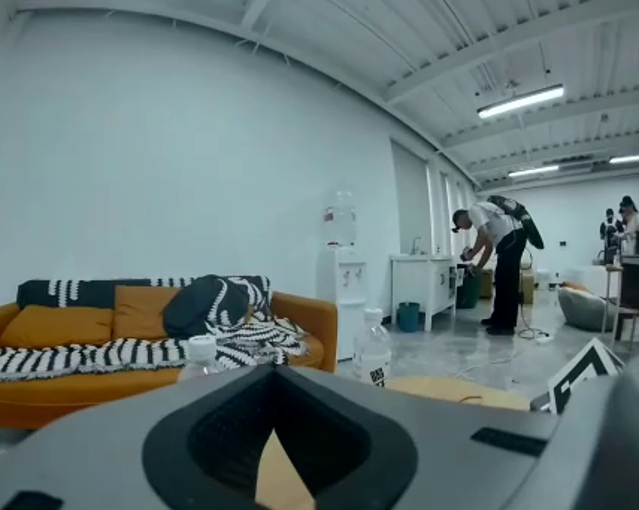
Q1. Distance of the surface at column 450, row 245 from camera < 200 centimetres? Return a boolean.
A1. false

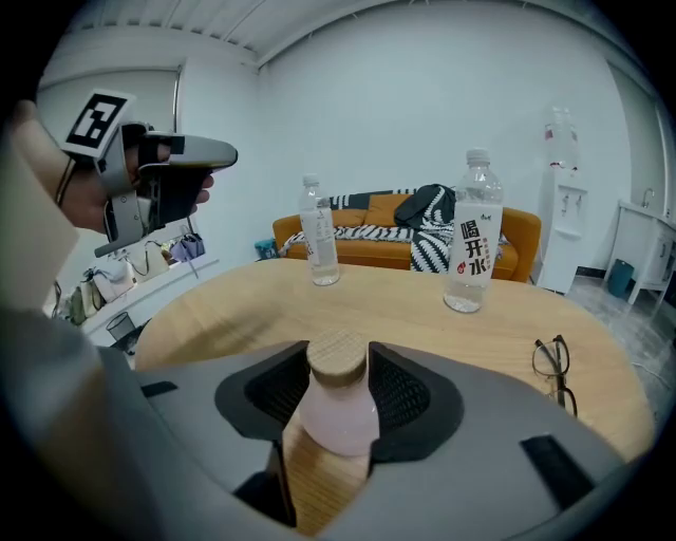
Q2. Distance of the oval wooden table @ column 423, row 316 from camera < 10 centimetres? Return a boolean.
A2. false

